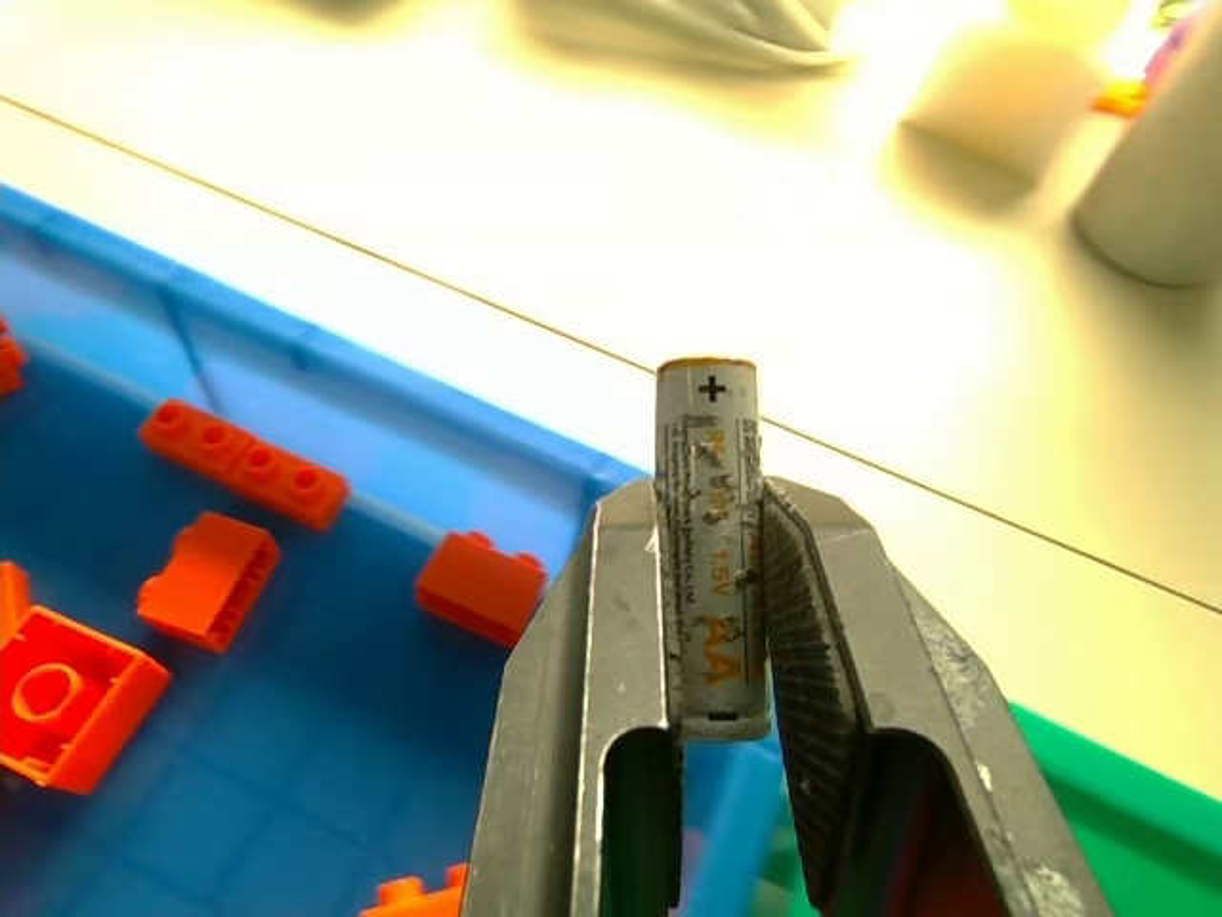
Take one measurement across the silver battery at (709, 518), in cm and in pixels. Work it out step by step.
True size ≈ 4.7 cm
Endpoints: (704, 357), (717, 737)
Size in the image = √((717 - 704)² + (737 - 357)²) = 380 px
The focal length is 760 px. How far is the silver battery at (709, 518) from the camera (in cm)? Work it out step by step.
Distance from the camera = focal length · true size / size in the image = 760 · 4.7 / 380 = 9.4 cm
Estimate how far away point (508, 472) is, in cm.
19.4
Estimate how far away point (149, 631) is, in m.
0.196
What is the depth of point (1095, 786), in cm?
14.2
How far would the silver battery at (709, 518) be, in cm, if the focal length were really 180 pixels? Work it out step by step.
Distance from the camera = focal length · true size / size in the image = 180 · 4.7 / 380 = 2.2 cm
